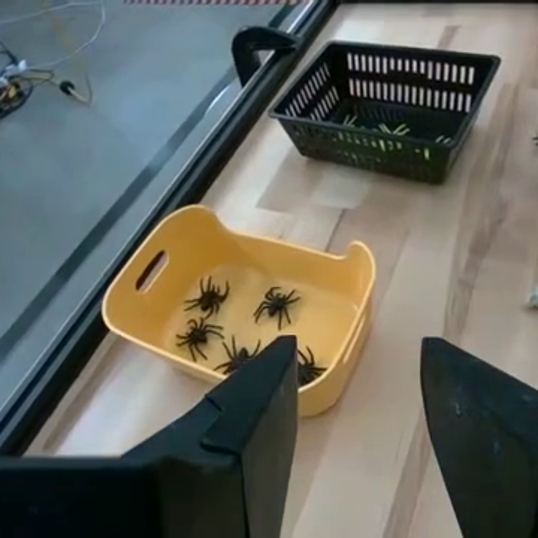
The three-part move needed to put the fingertips on the black basket at (377, 111) is 4.4cm to the right, 4.4cm up and 36.9cm forward.
Depth-wise, along the approach, the orange tray at (190, 253) lies in front of the fingers by 23.1cm.
The orange tray at (190, 253) lies to the gripper's left.
